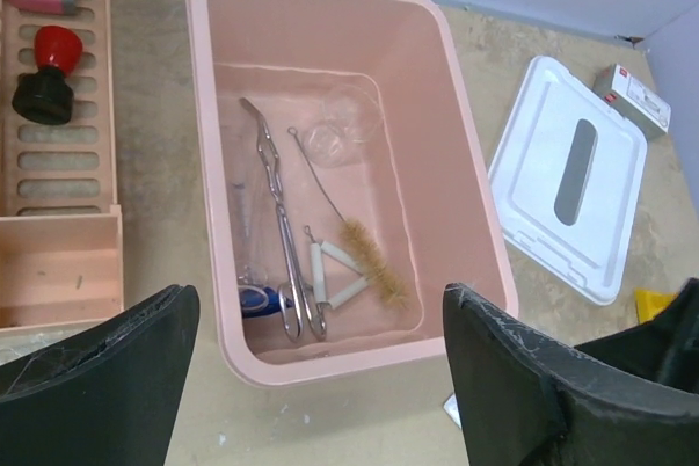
Question: Is the brush located at (372,264) the wrong answer to 'which is more to the right in this image, the brush located at (372,264) or the blue-capped tube located at (255,299)?'
Answer: no

Question: If a person looks straight into the lens, is the brush located at (372,264) on their right side relative to the blue-capped tube located at (255,299)?
Answer: no

